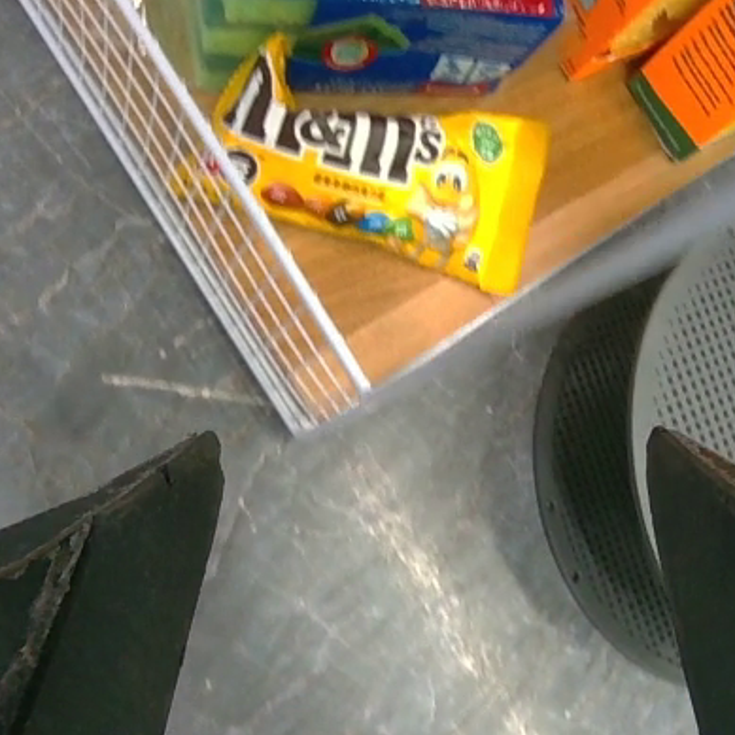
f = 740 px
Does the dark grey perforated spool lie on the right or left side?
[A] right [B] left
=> A
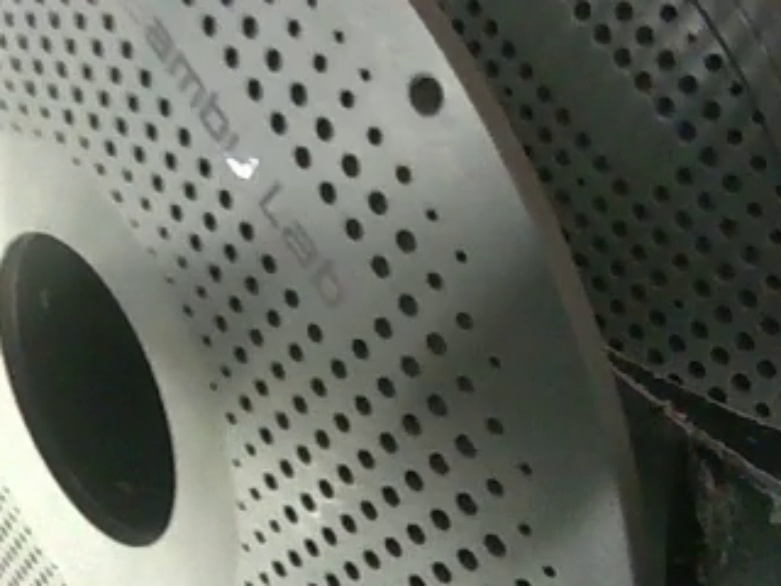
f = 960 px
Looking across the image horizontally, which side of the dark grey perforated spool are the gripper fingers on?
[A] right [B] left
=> B
